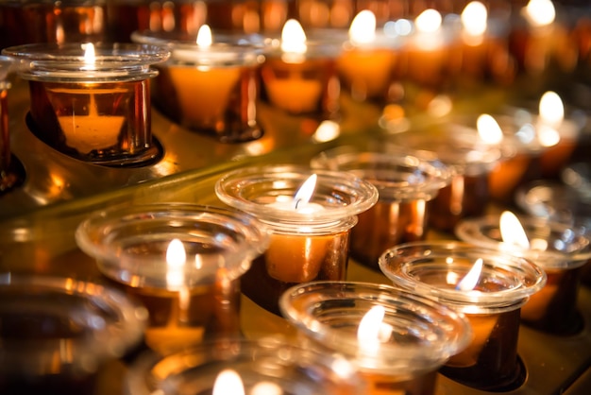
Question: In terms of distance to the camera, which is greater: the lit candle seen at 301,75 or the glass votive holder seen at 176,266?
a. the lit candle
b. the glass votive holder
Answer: a. the lit candle

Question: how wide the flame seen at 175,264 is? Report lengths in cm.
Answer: 0.7 cm

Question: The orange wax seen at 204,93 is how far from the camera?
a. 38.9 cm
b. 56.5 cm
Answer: b. 56.5 cm

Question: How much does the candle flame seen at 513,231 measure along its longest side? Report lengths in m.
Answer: 0.021 m

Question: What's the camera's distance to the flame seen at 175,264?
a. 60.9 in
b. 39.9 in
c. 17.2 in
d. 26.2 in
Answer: c. 17.2 in

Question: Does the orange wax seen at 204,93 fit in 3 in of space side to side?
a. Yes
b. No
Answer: a. Yes

